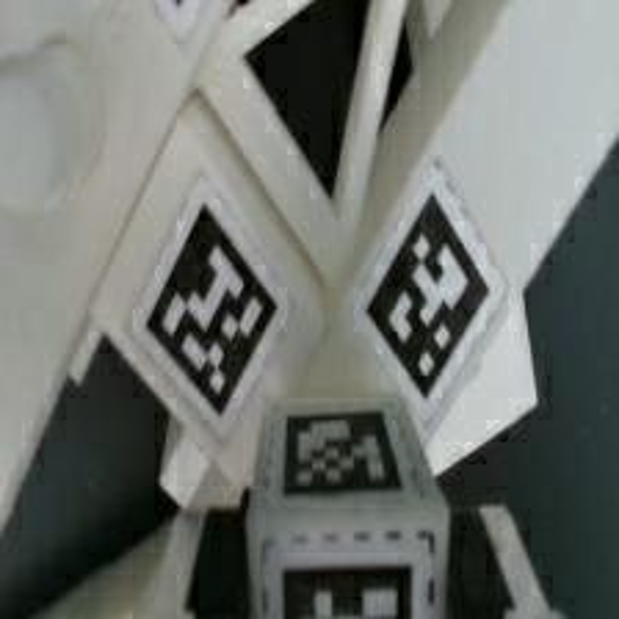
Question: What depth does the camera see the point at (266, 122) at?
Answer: around 10.4 centimetres

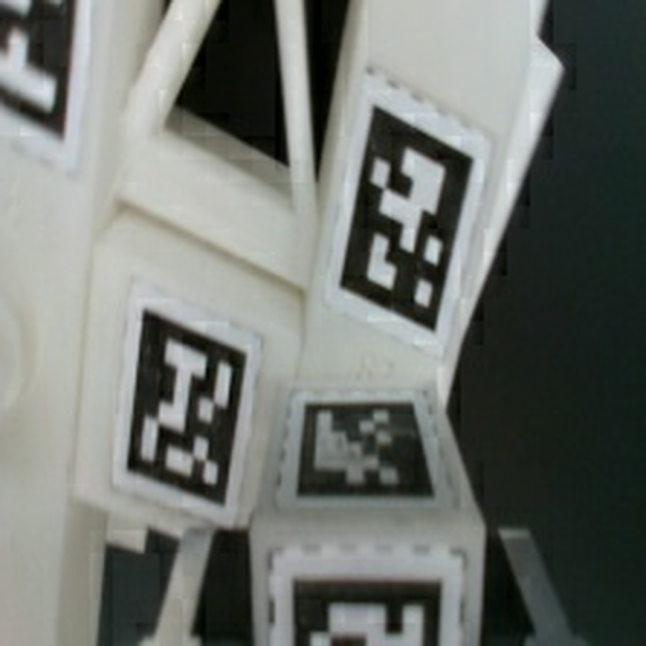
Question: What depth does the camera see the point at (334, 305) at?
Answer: around 9.1 centimetres

